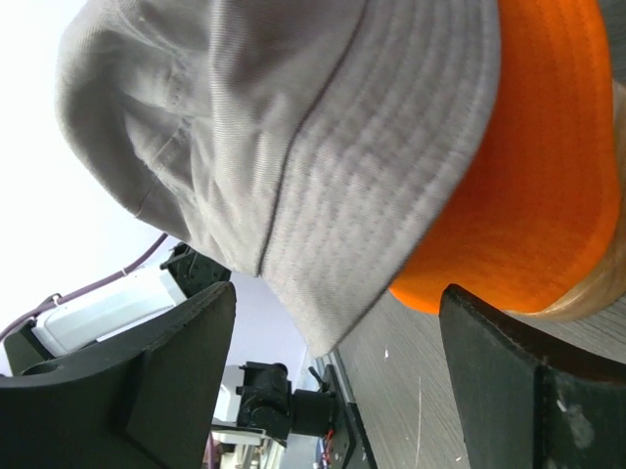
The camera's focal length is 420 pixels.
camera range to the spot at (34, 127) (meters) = 0.768
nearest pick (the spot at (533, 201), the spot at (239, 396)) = spot at (533, 201)
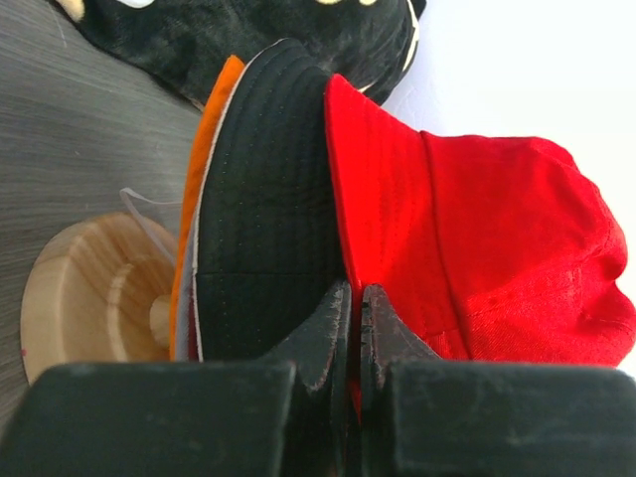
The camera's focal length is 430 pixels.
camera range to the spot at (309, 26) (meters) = 0.384
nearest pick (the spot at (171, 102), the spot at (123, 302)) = spot at (123, 302)
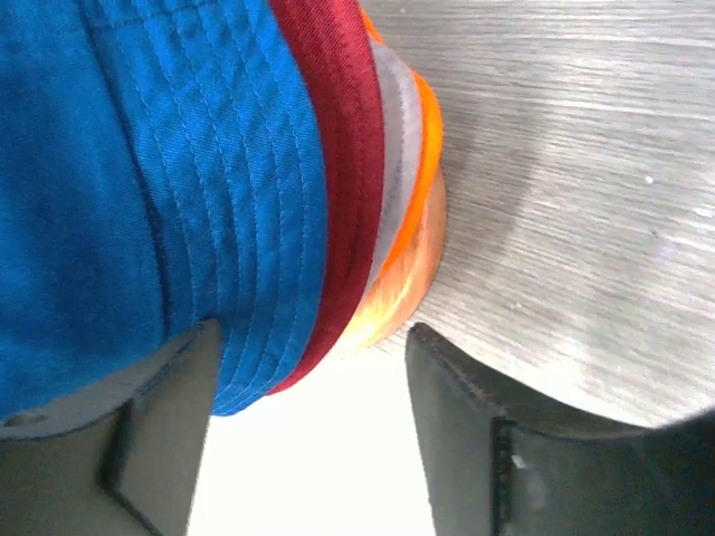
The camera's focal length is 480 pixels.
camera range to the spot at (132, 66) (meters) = 0.111
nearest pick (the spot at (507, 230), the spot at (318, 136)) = spot at (318, 136)
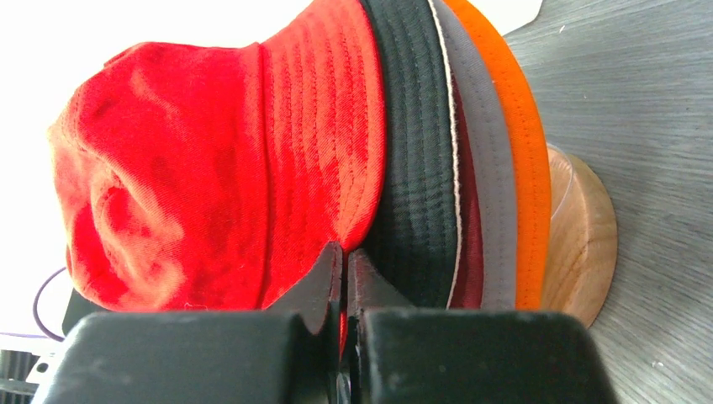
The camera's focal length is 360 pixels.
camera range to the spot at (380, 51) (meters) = 0.141
